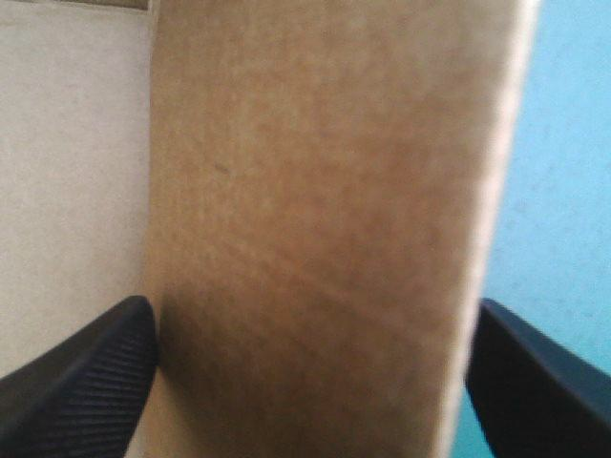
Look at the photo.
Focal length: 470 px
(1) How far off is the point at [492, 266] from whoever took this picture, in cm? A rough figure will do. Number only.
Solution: 16
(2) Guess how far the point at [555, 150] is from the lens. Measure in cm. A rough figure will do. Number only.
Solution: 16
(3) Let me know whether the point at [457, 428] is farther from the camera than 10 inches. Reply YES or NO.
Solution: NO
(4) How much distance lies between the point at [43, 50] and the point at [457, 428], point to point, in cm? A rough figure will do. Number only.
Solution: 19
